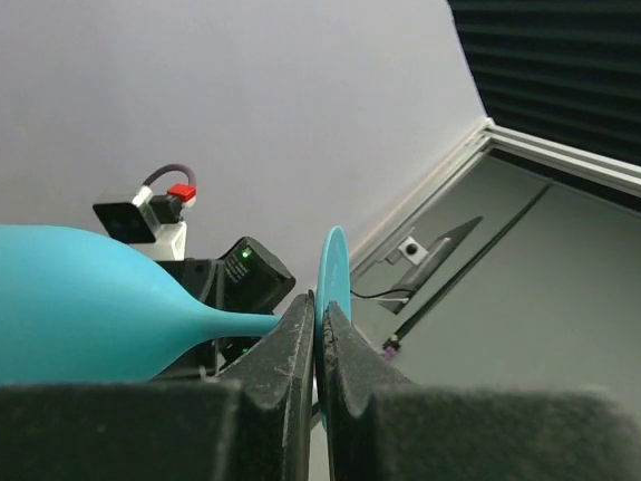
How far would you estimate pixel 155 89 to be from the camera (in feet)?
1.948

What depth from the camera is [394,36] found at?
0.721m

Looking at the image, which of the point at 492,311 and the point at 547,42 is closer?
the point at 547,42

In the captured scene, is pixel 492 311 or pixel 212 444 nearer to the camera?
pixel 212 444

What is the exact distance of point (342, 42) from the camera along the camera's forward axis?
2.250ft

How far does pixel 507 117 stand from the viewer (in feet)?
10.272

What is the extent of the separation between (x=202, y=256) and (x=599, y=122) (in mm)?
2550

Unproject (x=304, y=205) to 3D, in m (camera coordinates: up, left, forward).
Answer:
(0.062, 0.028, 0.793)

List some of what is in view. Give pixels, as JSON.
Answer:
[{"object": "bowl", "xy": [76, 305]}]

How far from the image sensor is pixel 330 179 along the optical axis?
0.792 meters

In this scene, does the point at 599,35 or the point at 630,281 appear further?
the point at 630,281

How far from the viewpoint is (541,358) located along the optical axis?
2497 mm

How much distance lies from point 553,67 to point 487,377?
1.834 m

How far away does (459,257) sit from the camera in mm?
3272

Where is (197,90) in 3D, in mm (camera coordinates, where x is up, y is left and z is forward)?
(210, 172, 618)

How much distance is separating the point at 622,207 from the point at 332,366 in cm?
339.9

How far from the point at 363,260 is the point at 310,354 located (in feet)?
2.587

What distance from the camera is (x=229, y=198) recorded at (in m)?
0.716
